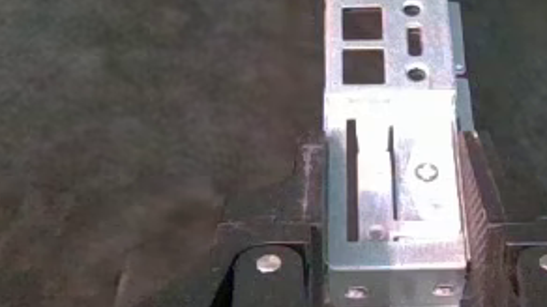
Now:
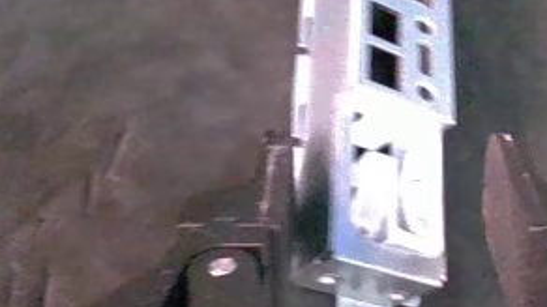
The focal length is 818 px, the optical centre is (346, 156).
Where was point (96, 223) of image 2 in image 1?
out of view
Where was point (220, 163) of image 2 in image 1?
hidden
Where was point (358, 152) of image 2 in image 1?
moved
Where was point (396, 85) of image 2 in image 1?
moved
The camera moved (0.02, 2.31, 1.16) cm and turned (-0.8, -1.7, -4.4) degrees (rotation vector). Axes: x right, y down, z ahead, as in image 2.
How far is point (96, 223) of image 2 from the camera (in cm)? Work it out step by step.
Match in image 1: out of view, so can't triangulate
Depth by eye ≈ 14.9 cm
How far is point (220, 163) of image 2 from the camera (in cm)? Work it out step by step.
Match in image 1: hidden, so can't triangulate
Depth by eye ≈ 16.8 cm
